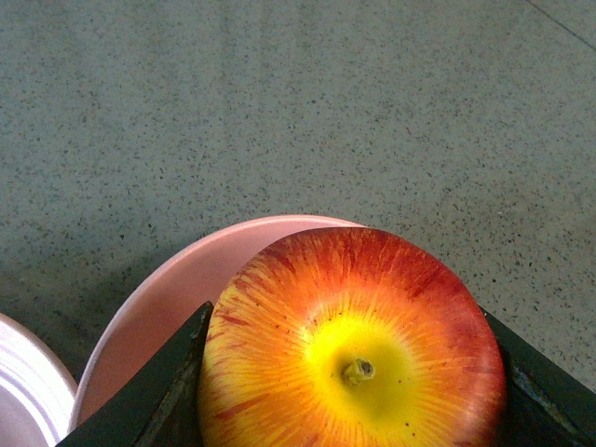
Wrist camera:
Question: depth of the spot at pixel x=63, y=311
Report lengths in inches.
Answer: It's roughly 6.5 inches from the lens.

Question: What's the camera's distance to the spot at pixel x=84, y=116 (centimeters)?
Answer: 23.3 centimeters.

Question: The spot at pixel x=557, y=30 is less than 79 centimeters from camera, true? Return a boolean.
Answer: true

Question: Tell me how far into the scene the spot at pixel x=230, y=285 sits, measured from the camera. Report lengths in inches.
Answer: 3.2 inches.

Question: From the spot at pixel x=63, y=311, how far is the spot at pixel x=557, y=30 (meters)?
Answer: About 0.481 meters.

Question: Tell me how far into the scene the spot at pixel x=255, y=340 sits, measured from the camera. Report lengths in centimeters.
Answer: About 7.2 centimeters.

